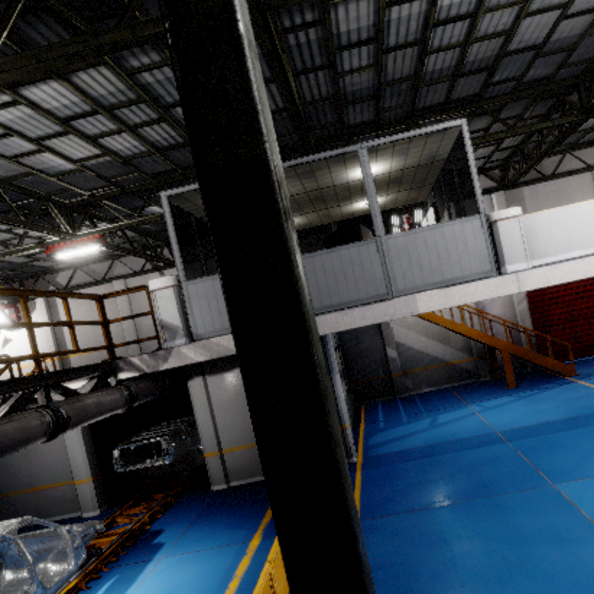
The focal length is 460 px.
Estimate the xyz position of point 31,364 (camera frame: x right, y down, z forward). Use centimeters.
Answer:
(-1250, 337, 2325)

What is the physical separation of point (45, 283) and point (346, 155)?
62.7ft

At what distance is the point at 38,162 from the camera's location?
11920mm

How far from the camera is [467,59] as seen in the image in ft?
34.9

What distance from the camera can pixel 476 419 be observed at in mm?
13890

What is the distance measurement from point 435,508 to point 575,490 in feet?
8.51

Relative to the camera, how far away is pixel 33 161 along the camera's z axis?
11805 mm

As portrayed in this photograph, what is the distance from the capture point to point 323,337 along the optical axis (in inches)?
509

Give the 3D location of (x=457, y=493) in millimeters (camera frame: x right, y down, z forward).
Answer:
(3336, 4068, 8962)

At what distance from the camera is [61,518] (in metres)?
13.9

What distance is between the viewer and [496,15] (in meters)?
9.14

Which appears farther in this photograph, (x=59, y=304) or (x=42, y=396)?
(x=59, y=304)

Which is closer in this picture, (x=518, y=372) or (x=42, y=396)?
(x=42, y=396)

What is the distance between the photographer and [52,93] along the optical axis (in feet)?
30.4

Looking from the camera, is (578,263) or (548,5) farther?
(548,5)

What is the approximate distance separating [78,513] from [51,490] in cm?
106

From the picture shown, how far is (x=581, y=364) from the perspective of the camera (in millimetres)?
18152

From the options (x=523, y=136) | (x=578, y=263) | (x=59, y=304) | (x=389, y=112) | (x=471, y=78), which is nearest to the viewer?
(x=578, y=263)

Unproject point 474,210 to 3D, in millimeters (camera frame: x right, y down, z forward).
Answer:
(7994, -3784, 20180)

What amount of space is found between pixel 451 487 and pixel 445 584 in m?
3.41

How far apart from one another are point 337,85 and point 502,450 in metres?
9.42

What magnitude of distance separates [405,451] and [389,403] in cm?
701

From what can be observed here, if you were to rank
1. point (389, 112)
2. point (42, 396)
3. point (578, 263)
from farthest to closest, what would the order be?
point (389, 112)
point (578, 263)
point (42, 396)
